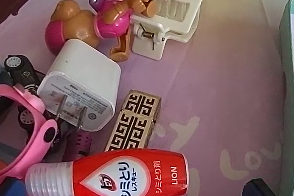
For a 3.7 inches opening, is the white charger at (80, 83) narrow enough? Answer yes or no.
yes

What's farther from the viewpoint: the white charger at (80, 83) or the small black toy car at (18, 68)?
small black toy car

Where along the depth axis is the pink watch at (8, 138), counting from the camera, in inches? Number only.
6.3

